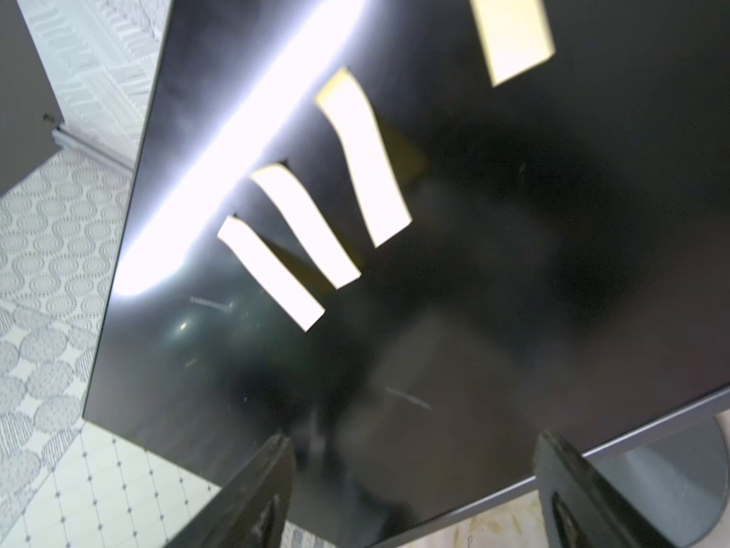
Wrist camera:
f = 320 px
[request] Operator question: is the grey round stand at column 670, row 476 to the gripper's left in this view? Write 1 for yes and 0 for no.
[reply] 0
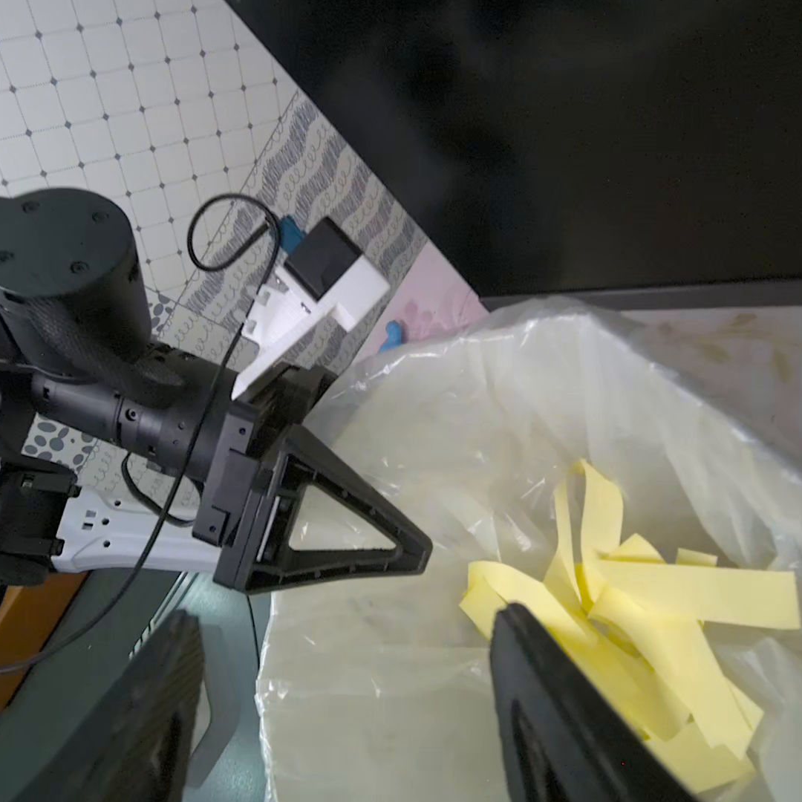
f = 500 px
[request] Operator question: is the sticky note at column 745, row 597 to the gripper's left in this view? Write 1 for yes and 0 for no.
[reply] 0
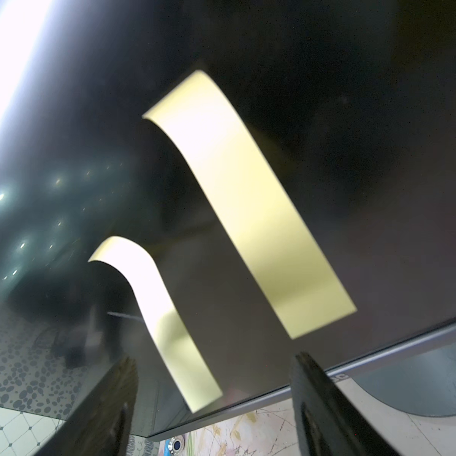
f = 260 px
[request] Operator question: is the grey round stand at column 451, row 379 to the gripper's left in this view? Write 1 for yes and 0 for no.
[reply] 0
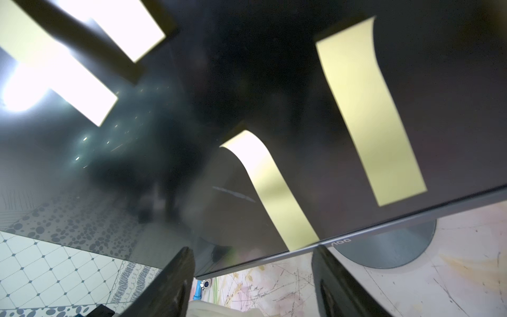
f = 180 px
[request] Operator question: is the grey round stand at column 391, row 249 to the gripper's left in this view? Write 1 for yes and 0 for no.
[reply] 0
